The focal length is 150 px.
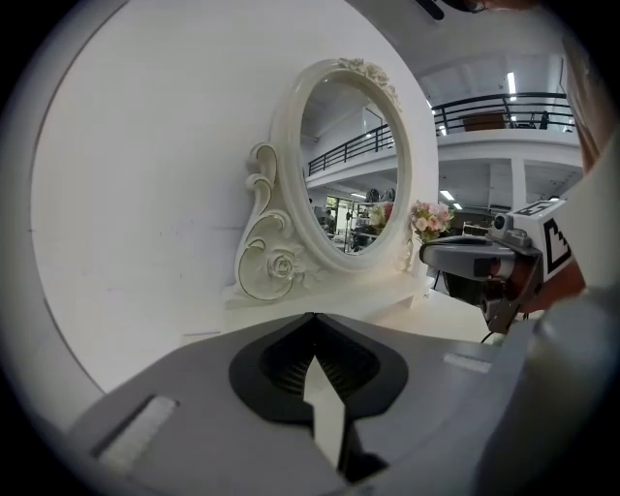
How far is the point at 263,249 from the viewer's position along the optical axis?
0.270m

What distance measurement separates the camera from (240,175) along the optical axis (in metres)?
0.245

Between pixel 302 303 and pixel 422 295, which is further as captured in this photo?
pixel 422 295

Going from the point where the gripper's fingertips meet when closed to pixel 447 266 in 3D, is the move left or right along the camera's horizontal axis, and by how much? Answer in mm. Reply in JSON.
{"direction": "right", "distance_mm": 134}

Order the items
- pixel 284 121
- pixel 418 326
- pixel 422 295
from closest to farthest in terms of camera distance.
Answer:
1. pixel 284 121
2. pixel 418 326
3. pixel 422 295

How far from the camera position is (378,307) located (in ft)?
1.062

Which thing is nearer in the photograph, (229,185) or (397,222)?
(229,185)

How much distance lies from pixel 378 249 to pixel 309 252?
0.896ft

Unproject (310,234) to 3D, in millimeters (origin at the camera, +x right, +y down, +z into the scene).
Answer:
(-2, -25, 301)

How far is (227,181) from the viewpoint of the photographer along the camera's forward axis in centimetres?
23.7

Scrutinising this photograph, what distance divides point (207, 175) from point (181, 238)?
0.127 m

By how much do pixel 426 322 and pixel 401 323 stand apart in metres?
0.113

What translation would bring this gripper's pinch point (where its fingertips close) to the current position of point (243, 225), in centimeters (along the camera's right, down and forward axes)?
(-14.4, -9.7, 16.6)

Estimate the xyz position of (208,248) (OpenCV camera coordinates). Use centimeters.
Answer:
(-20.3, 0.3, 25.5)

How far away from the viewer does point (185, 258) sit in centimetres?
23.7

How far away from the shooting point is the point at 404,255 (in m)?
0.555

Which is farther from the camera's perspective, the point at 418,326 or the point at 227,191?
the point at 418,326

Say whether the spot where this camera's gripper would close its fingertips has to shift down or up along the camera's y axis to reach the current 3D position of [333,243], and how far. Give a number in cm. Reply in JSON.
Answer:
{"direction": "up", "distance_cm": 6.1}

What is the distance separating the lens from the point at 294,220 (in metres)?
0.281

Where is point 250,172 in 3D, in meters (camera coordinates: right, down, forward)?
(-0.118, -0.143, 0.253)

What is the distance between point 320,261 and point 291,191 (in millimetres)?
168

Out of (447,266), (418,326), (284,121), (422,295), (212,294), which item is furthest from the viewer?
(422,295)

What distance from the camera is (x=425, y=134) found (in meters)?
0.568

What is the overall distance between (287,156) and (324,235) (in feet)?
0.580

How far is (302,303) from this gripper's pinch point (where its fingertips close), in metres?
0.232

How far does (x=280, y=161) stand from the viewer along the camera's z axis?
0.238 metres

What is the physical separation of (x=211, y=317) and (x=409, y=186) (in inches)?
29.89
